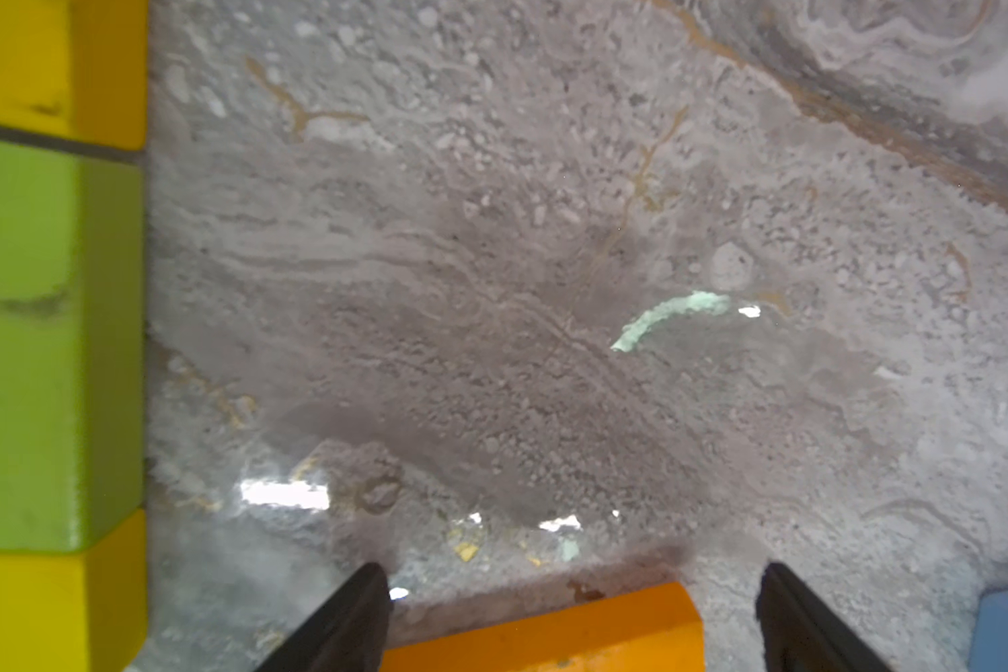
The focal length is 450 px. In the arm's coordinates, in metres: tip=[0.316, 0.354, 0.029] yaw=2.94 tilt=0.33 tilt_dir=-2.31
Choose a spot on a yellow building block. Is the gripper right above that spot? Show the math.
Yellow building block: at (31, 6)
Spot straight below the gripper: (560, 548)
Gap right in the picture ≈ -0.074 m
Gap up in the picture ≈ 0.095 m
Picture right, in the arm's axes = (cos(yaw), sin(yaw)) = (cos(2.94), sin(2.94)) = (-0.980, 0.200)
Picture up, in the arm's axes = (-sin(yaw), cos(yaw)) = (-0.200, -0.980)
Move = gap right * picture right + gap up * picture up = -0.074 * (-0.980, 0.200) + 0.095 * (-0.200, -0.980) = (0.054, -0.108) m
Target = tip + move = (0.316, 0.354) + (0.054, -0.108) = (0.370, 0.246) m
Distance to move = sqrt(0.054^2 + (-0.108)^2) = 0.121 m
Lined up (within 0.02 m)? 0.121 >= 0.02, so no
